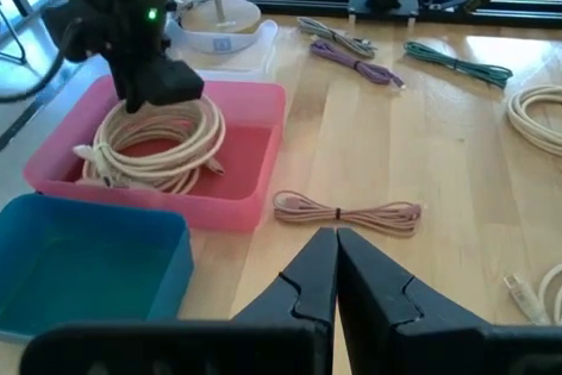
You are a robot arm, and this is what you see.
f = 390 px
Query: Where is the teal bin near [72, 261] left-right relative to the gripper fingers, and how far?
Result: Left: 245 mm
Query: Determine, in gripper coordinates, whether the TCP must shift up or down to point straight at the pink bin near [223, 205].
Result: Down
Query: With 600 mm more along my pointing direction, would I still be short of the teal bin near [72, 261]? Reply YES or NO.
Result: NO
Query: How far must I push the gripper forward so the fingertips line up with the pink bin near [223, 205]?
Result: Roughly 244 mm
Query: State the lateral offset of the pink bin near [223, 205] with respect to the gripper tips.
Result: Left: 82 mm
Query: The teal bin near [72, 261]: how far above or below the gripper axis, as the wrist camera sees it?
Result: Down: 163 mm
